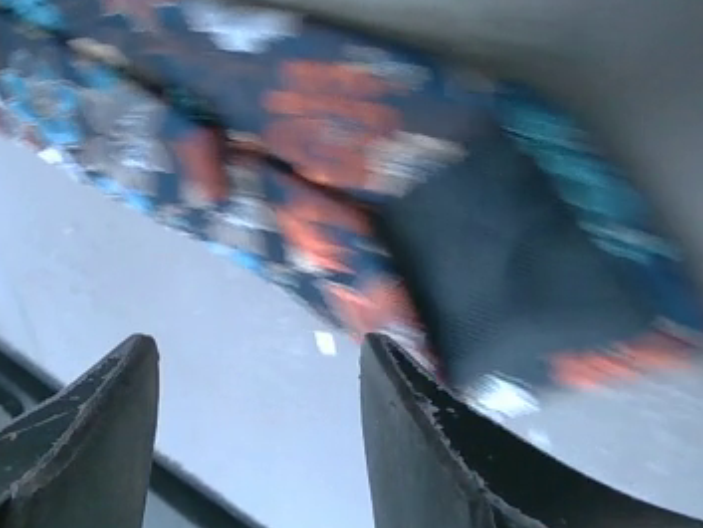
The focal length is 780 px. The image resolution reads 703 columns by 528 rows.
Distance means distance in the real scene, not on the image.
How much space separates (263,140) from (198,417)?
151 millimetres

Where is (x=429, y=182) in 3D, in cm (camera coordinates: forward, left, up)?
(15.3, -1.5, 1.6)

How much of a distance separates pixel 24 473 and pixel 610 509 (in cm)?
5.8

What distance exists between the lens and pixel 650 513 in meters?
0.07

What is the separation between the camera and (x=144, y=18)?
0.622 ft

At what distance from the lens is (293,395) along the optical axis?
242 mm

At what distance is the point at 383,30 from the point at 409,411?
79 millimetres

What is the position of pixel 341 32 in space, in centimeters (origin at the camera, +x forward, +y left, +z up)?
(15.4, 0.2, 4.6)

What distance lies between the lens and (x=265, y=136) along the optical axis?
0.18 metres

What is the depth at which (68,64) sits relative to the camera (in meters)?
0.21

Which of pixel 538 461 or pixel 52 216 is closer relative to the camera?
pixel 538 461

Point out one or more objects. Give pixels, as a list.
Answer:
- tie (235, 128)

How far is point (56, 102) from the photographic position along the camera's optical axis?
0.22 m

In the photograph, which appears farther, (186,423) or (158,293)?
(186,423)

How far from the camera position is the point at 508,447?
0.312ft

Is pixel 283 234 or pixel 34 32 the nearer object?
pixel 283 234

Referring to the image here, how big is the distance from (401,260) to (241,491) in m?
0.17

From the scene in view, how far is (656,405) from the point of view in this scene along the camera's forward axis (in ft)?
0.52
